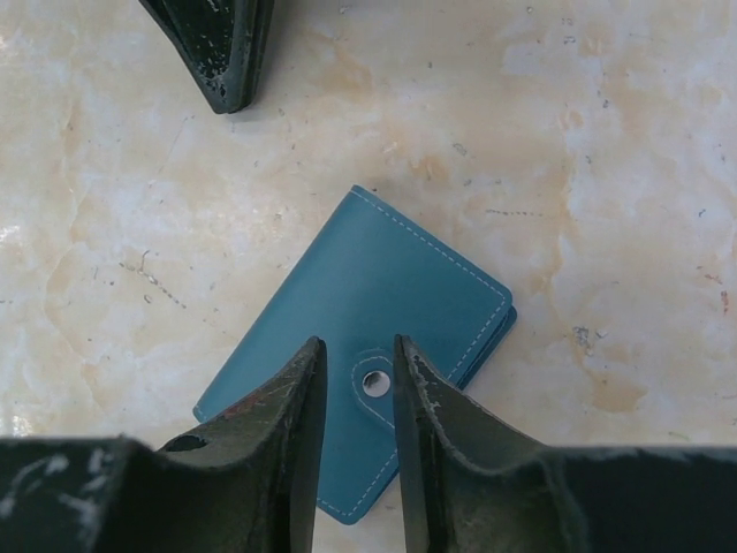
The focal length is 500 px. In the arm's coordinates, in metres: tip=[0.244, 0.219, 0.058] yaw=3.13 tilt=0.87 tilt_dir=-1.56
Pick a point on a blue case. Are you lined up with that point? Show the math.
Blue case: pixel (378, 285)
Spot straight below the gripper: (362, 338)
Gap right in the picture ≈ 0.005 m
Gap up in the picture ≈ 0.018 m
Picture right, in the arm's axes = (cos(yaw), sin(yaw)) = (cos(3.13), sin(3.13)) = (-1.000, 0.012)
Picture up, in the arm's axes = (-sin(yaw), cos(yaw)) = (-0.012, -1.000)
Move = gap right × picture right + gap up × picture up = 0.005 × (-1.000, 0.012) + 0.018 × (-0.012, -1.000) = (-0.005, -0.018) m
New position = tip + move = (0.244, 0.219) + (-0.005, -0.018) = (0.239, 0.201) m
Distance to move = √((-0.005)² + (-0.018)²) = 0.019 m
Lined up (within 0.02 m)? 0.019 < 0.02, so yes
